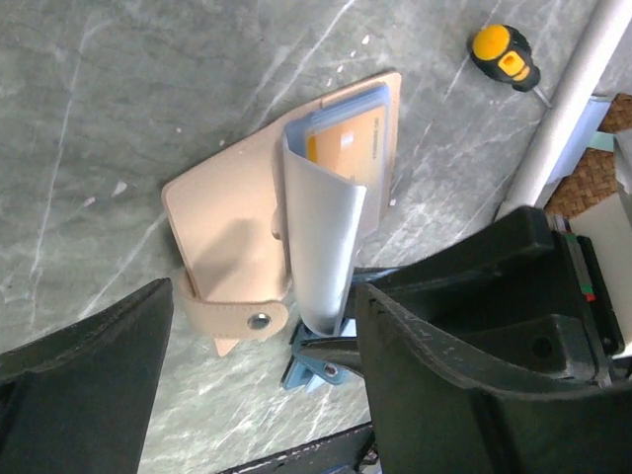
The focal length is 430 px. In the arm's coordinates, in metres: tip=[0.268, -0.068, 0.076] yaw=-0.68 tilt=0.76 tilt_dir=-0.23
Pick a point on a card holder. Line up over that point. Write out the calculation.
Card holder: pixel (224, 199)
Where the gripper would land: (180, 222)
Offset right in the picture ≈ 0.023 m
Offset up in the picture ≈ 0.003 m
Picture right, in the arm's axes = (cos(yaw), sin(yaw)) = (cos(-0.68), sin(-0.68)) = (0.778, -0.629)
Picture up, in the arm's axes = (-sin(yaw), cos(yaw)) = (0.629, 0.778)
Move = offset right × picture right + offset up × picture up = 0.023 × (0.778, -0.629) + 0.003 × (0.629, 0.778) = (0.020, -0.012) m
Target = tip + move = (0.268, -0.068) + (0.020, -0.012) = (0.288, -0.080) m
Distance to move = √(0.020² + (-0.012)²) = 0.023 m
Lined up already (within 0.02 m)? 0.023 ≥ 0.02, so no
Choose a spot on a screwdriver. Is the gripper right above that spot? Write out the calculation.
Screwdriver: pixel (501, 49)
Where the gripper would land: (180, 222)
Offset right in the picture ≈ 0.216 m
Offset up in the picture ≈ 0.053 m
Picture right, in the arm's axes = (cos(yaw), sin(yaw)) = (cos(-0.68), sin(-0.68)) = (0.778, -0.629)
Picture up, in the arm's axes = (-sin(yaw), cos(yaw)) = (0.629, 0.778)
Move = offset right × picture right + offset up × picture up = 0.216 × (0.778, -0.629) + 0.053 × (0.629, 0.778) = (0.201, -0.095) m
Target = tip + move = (0.268, -0.068) + (0.201, -0.095) = (0.469, -0.163) m
Distance to move = √(0.201² + (-0.095)²) = 0.222 m
Lined up (within 0.02 m)? 0.222 ≥ 0.02, so no
